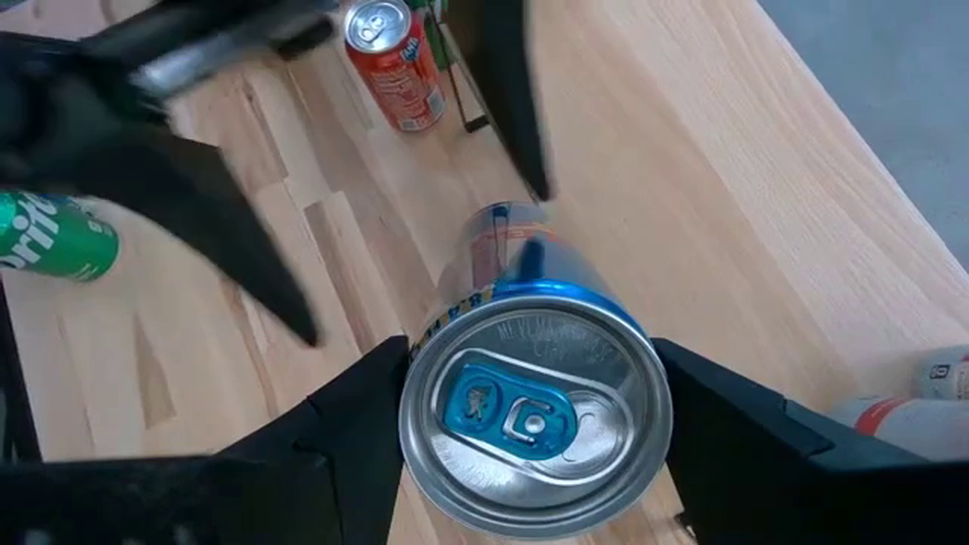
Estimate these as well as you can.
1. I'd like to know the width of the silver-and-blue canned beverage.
approximately 1.9 inches
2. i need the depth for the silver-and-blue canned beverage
approximately 3.4 inches
